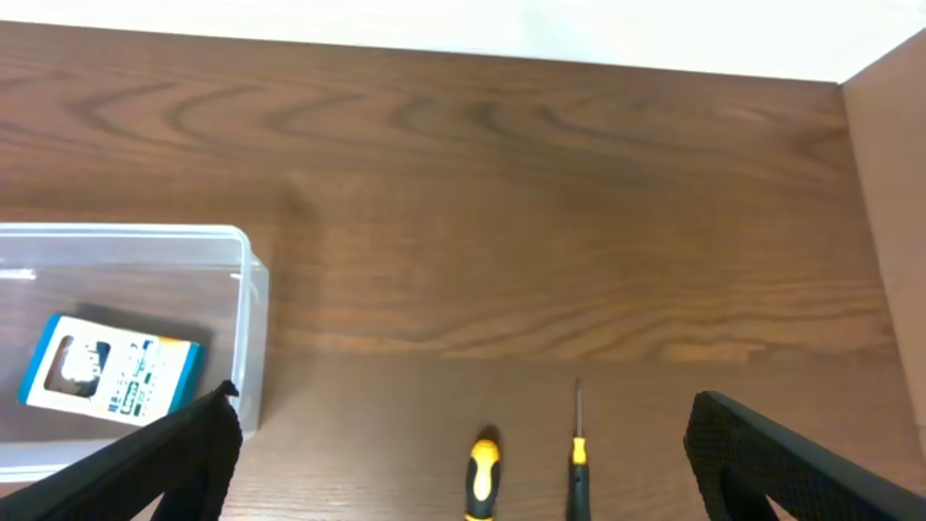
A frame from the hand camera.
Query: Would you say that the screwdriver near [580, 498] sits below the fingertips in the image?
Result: Yes.
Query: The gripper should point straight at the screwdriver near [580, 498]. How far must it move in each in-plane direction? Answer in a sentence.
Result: You'd go 11.0 centimeters right and 30.5 centimeters down.
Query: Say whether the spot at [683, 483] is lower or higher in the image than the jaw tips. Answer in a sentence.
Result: The spot at [683, 483] is lower in the image.
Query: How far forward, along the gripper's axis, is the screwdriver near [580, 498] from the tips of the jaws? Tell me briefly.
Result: 22.6 centimeters more.
